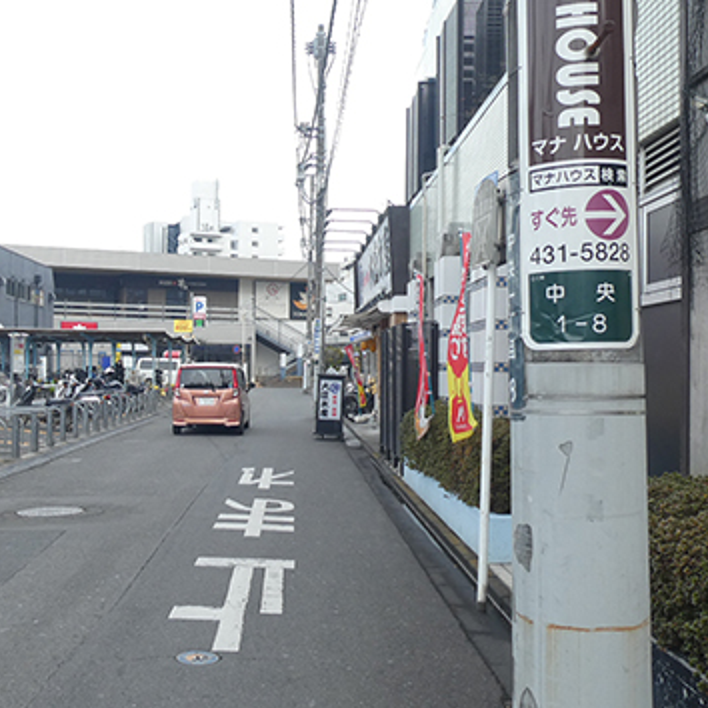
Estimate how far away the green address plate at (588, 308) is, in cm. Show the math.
Endpoints: (527, 310), (635, 310)
Real size ≈ 33.4 cm
Size in pixels = 635 - 527 = 108 px
Focal length ≈ 830 px
Distance from the camera = focal length * real size / size in pixels = 830 * 33.4 / 108 = 256.7 cm
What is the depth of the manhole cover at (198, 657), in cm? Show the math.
Endpoints: (176, 658), (220, 658)
Real size ≈ 26.0 cm
Size in pixels = 220 - 176 = 44 px
Distance from the camera = focal length * real size / size in pixels = 830 * 26.0 / 44 = 490.5 cm
